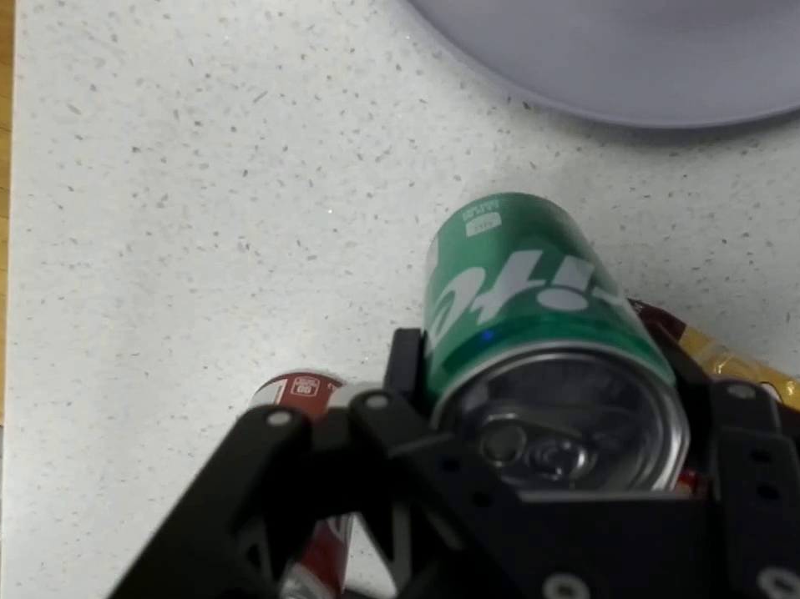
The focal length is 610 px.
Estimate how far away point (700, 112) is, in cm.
21.7
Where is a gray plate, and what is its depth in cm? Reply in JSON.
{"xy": [647, 63], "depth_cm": 21.5}
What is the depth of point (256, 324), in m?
0.27
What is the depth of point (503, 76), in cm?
21.0
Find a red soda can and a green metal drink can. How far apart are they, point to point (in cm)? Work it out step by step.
Red soda can: pixel (302, 389), depth ≈ 26.8 cm
Green metal drink can: pixel (551, 390), depth ≈ 13.3 cm
Offset across the image ≈ 8.1 cm
Depth offset = 26.8 - 13.3 = 13.5 cm
Straight-line distance = √(offset across the image² + depth offset²) = √(8.1² + 13.5²) = 15.7 cm
